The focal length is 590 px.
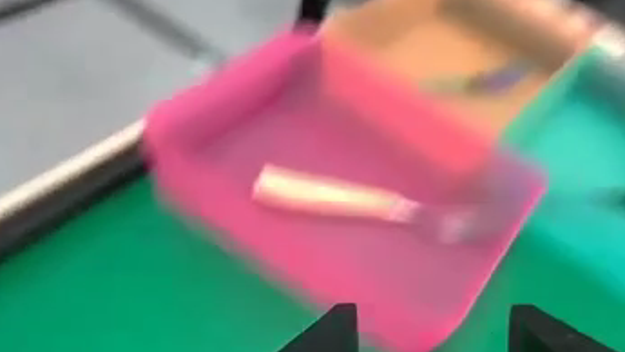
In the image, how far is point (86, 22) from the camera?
1.954 meters

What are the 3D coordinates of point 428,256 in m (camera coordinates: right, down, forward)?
(0.093, 0.064, 0.456)

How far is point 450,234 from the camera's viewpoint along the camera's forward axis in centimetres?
47.5

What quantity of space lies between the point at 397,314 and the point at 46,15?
190.0cm

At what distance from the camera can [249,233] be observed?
40.3 centimetres

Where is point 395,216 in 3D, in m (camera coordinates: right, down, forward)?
(0.070, 0.034, 0.479)

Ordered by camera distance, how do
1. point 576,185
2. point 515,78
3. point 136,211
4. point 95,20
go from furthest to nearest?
point 95,20 > point 515,78 > point 576,185 > point 136,211

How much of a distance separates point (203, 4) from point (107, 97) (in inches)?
22.65

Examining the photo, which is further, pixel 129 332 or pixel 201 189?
pixel 201 189

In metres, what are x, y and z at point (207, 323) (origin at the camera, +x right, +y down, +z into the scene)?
(-0.068, 0.098, 0.389)

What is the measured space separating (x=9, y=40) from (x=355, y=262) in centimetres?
172.0

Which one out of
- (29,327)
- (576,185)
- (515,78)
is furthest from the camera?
(515,78)

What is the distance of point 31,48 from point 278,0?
847 millimetres

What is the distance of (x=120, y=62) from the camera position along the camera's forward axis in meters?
1.856

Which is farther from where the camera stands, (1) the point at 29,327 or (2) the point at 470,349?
(2) the point at 470,349

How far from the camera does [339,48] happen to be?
517 mm

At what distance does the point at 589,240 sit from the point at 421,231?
138 millimetres

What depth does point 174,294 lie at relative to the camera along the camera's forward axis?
40.0cm

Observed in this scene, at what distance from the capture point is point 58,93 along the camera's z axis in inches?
67.81

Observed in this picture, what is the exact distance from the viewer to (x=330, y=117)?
546mm

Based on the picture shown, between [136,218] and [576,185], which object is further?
[576,185]

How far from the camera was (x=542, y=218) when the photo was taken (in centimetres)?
47.8

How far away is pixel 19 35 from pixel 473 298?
183.6cm
